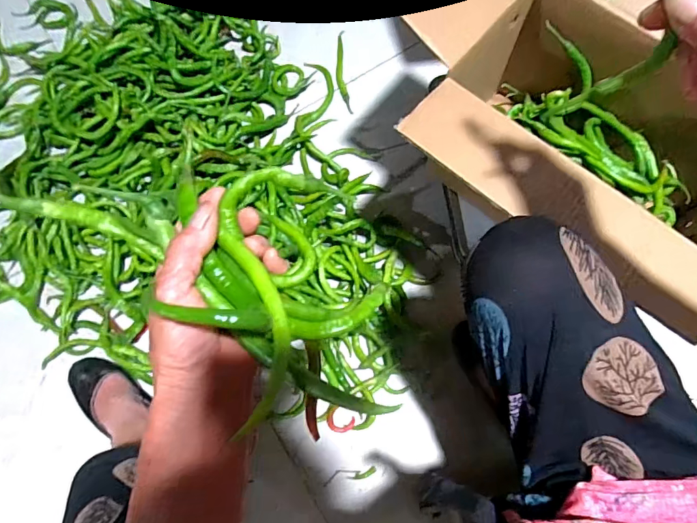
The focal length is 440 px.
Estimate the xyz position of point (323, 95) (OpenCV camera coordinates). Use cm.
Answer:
(-4.7, -32.7, 87.6)

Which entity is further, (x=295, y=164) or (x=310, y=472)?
(x=295, y=164)

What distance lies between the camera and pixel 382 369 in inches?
27.61

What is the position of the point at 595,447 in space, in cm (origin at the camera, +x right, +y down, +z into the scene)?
(19.9, 14.9, 34.3)

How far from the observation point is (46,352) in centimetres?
74.6

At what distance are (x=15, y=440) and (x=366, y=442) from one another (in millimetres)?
552

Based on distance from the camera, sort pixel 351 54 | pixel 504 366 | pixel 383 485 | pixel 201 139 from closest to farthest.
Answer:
pixel 504 366, pixel 383 485, pixel 201 139, pixel 351 54

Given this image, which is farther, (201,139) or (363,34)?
(363,34)

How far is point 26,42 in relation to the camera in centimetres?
97.4

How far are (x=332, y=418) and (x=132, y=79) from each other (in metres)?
0.69

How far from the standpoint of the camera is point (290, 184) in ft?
1.06

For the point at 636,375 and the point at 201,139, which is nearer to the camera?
the point at 636,375

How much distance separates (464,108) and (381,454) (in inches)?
20.36

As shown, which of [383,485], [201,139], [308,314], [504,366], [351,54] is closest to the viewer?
[308,314]

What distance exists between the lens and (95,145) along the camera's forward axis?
0.81 m

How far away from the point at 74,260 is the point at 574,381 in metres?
0.78

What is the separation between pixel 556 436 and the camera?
357 millimetres

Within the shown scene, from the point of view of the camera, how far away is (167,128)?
82.8 cm

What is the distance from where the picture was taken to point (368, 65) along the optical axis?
0.90 m

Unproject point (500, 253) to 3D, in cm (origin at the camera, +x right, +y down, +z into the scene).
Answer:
(12.3, -0.6, 34.9)

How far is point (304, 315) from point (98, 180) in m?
0.67

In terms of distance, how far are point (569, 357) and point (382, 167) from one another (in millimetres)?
580

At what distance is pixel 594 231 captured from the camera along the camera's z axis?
0.42 meters
